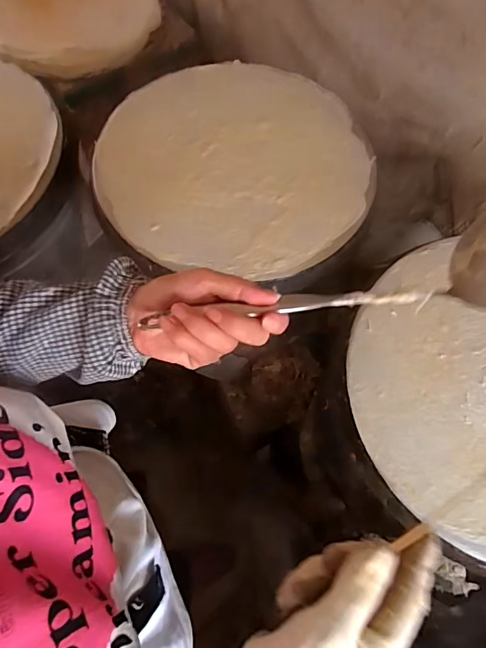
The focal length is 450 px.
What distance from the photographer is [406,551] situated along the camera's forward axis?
0.299 metres

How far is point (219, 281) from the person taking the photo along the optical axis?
34.1cm

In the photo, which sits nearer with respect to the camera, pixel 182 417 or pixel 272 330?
pixel 272 330

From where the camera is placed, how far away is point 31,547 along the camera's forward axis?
28.6 cm

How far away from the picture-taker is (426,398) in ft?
1.671

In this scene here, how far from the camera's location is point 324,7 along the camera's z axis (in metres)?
0.834

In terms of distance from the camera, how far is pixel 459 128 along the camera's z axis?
77.9cm

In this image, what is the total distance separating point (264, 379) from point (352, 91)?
0.618 m

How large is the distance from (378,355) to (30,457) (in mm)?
382

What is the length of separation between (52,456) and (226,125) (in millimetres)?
523

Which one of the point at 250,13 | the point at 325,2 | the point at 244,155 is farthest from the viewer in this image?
the point at 250,13

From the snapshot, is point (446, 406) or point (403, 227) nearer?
point (446, 406)

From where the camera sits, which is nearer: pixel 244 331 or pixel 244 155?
pixel 244 331

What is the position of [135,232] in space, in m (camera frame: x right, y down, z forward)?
(-0.139, -0.119, 0.578)

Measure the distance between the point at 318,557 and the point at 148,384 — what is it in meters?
1.126

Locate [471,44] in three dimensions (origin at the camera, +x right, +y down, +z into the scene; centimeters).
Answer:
(34.2, -41.8, 66.8)

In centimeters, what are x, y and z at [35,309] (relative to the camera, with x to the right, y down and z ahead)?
(-16.7, -1.1, 36.0)

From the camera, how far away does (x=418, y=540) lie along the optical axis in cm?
30.2

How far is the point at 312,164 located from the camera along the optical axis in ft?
2.071

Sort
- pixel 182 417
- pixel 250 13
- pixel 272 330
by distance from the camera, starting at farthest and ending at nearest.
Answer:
pixel 182 417
pixel 250 13
pixel 272 330

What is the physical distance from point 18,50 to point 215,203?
2.325 feet

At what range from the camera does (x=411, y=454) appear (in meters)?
0.491

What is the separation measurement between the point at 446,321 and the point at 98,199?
476 mm
